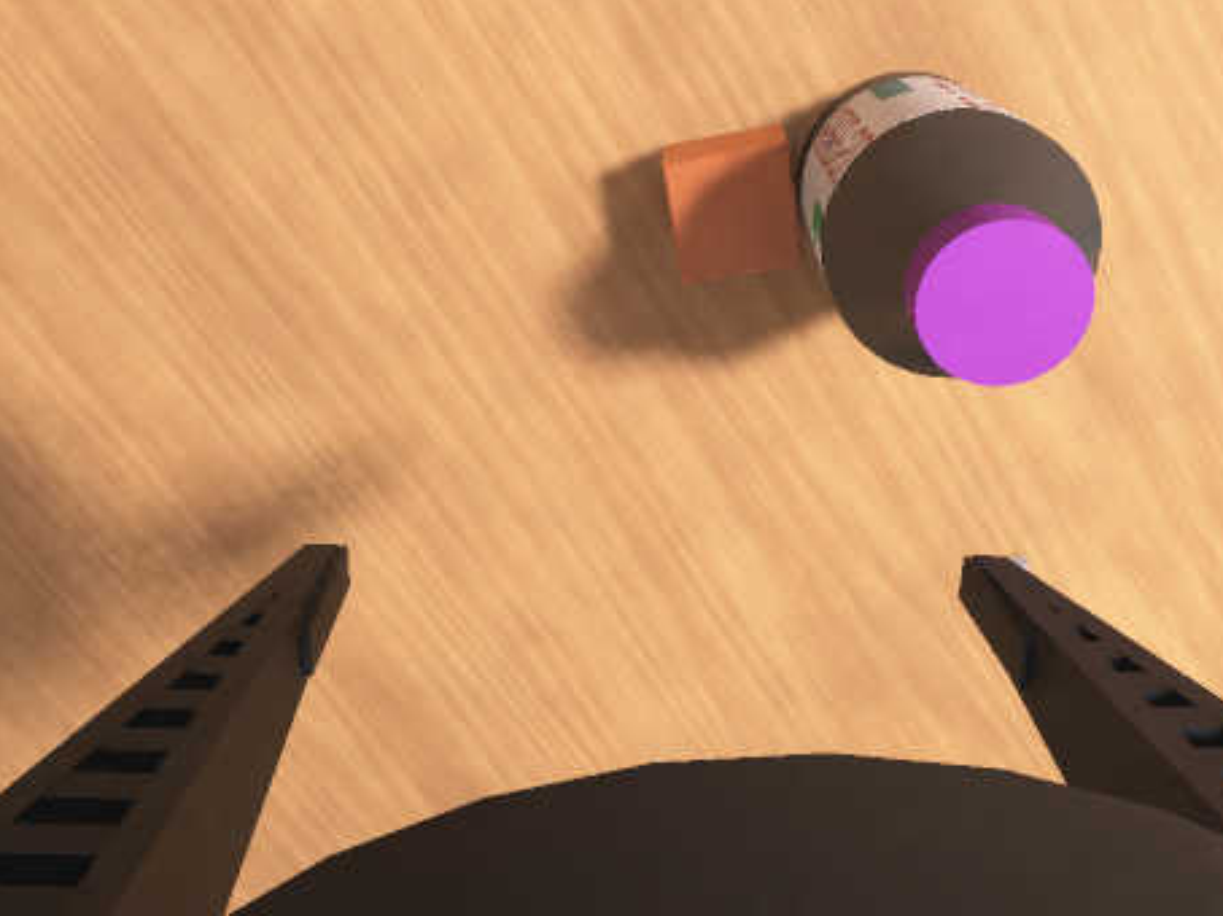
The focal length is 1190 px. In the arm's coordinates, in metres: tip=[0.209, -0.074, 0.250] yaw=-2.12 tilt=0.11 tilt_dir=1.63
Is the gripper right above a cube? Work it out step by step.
Cube: pixel (731, 203)
Where the gripper would land: (680, 259)
Gap right in the image ≈ 0.012 m
Gap up in the image ≈ 0.015 m
Image right, in the arm's axes = (cos(yaw), sin(yaw)) = (cos(-2.12), sin(-2.12)) = (-0.522, -0.853)
Image up, in the arm's axes = (-sin(yaw), cos(yaw)) = (0.853, -0.522)
Move = gap right * image right + gap up * image up = 0.012 * (-0.522, -0.853) + 0.015 * (0.853, -0.522) = (0.007, -0.018) m
Goal = tip + move = (0.209, -0.074) + (0.007, -0.018) = (0.216, -0.092) m
Length of the move = sqrt(0.007^2 + (-0.018)^2) = 0.019 m
Lined up (within 0.02 m)? 0.019 < 0.02, so yes
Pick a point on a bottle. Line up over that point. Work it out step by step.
Bottle: pixel (949, 230)
Where the gripper would land: (680, 259)
Gap right in the image ≈ 0.047 m
Gap up in the image ≈ 0.028 m
Image right, in the arm's axes = (cos(yaw), sin(yaw)) = (cos(-2.12), sin(-2.12)) = (-0.522, -0.853)
Image up, in the arm's axes = (-sin(yaw), cos(yaw)) = (0.853, -0.522)
Move = gap right * image right + gap up * image up = 0.047 * (-0.522, -0.853) + 0.028 * (0.853, -0.522) = (-0.001, -0.055) m
Goal = tip + move = (0.209, -0.074) + (-0.001, -0.055) = (0.208, -0.129) m
Length of the move = sqrt((-0.001)^2 + (-0.055)^2) = 0.055 m
Already lined up (within 0.02 m)? 0.055 >= 0.02, so no
